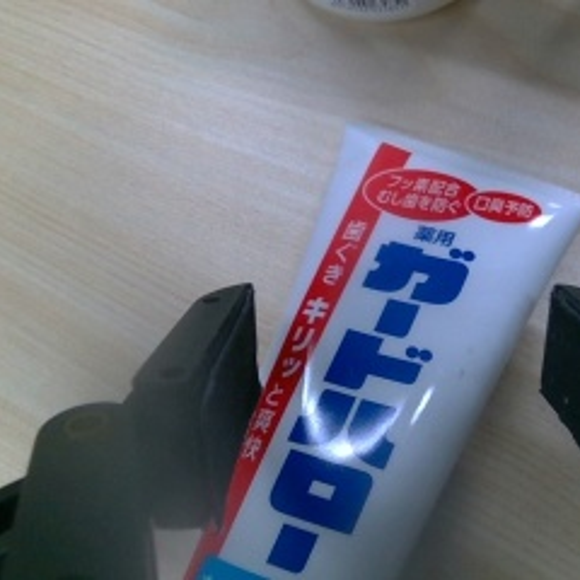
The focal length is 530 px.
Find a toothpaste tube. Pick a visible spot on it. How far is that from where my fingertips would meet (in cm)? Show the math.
Where the fingertips would meet: at (396, 320), depth ≈ 11.2 cm
Toothpaste tube: at (445, 233), depth ≈ 11.5 cm
Forward = object depth - fingertip depth = 11.5 - 11.2 = 0.3 cm
Right of the fingertips ≈ 1.1 cm
Down from the fingertips ≈ -1.9 cm
Distance = sqrt(forward^2 + right^2 + down^2) = sqrt(0.3^2 + 1.1^2 + (-1.9)^2) = 2.2 cm
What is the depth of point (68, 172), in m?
0.153
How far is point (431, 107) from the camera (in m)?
0.137
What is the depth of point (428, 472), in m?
0.104
